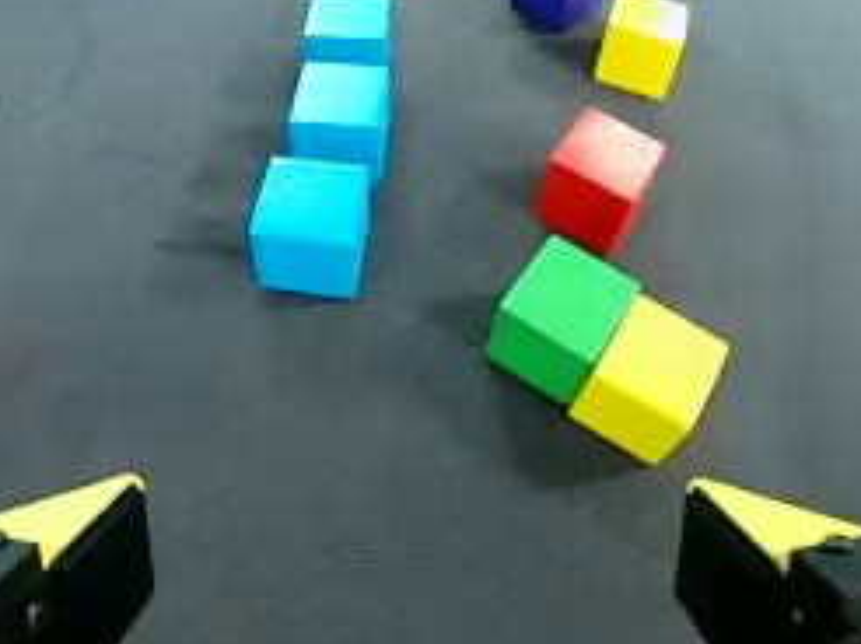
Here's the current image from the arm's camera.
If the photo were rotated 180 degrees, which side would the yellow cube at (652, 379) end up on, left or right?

left

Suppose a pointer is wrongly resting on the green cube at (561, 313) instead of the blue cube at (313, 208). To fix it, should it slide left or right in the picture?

left

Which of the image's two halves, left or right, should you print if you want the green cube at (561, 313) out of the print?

left

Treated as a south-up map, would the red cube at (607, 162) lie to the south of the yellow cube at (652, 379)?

yes

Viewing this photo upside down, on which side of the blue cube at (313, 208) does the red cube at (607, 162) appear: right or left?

left

